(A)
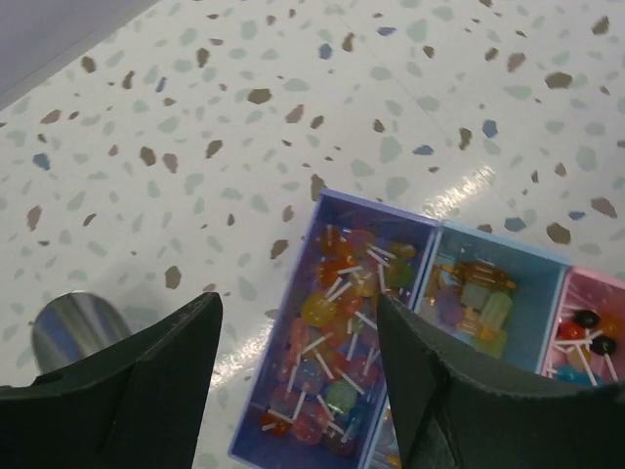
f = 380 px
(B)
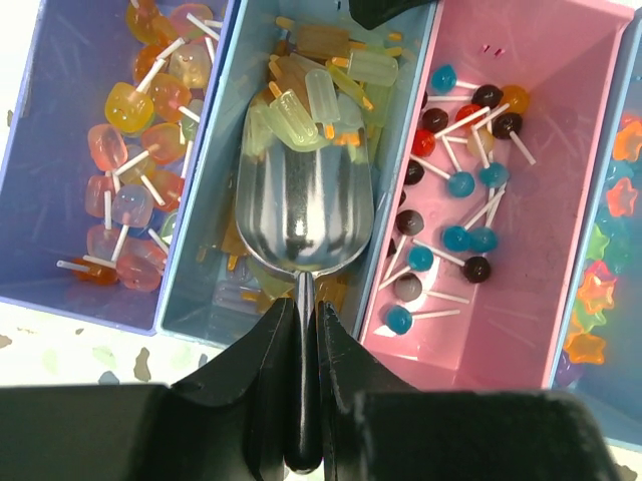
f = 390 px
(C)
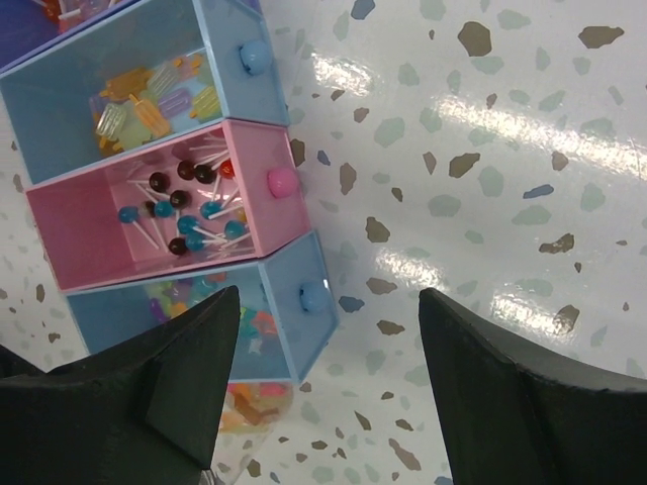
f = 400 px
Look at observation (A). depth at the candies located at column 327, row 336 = 27.3 centimetres
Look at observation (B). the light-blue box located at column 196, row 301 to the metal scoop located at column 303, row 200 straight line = 7.1 centimetres
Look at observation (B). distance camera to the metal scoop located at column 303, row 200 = 14.9 centimetres
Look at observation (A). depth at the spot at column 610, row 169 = 29.4 centimetres
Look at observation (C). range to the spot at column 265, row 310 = 30.1 centimetres
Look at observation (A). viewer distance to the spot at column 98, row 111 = 35.1 centimetres
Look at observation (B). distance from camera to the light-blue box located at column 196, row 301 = 17.6 centimetres
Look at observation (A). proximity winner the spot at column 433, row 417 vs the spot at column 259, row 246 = the spot at column 433, row 417
